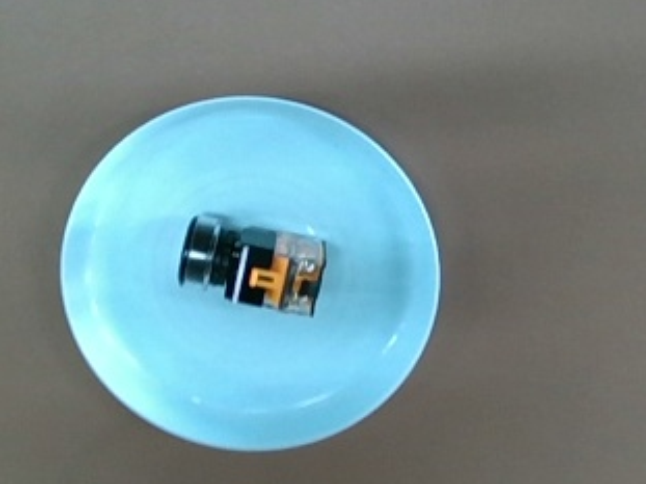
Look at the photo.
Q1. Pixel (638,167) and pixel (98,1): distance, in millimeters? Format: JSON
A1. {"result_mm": 271}

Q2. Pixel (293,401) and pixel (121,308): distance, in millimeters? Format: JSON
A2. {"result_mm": 103}

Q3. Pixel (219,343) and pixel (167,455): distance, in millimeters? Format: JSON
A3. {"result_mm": 75}

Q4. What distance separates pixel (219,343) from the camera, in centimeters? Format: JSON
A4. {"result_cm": 41.9}

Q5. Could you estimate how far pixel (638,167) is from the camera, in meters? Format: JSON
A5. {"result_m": 0.397}

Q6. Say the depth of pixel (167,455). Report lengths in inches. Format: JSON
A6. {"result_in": 17.4}

